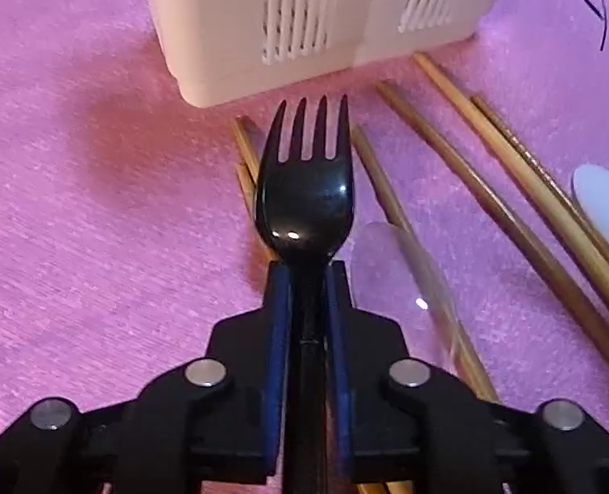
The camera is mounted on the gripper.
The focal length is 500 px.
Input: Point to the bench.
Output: No bench in view.
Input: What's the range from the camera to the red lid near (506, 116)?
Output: Red lid not visible.
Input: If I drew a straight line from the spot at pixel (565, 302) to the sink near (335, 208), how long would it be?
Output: Not in frame.
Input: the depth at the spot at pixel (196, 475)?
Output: Approximately 0.072 metres.
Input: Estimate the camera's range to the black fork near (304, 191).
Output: Approximately 0.136 metres.
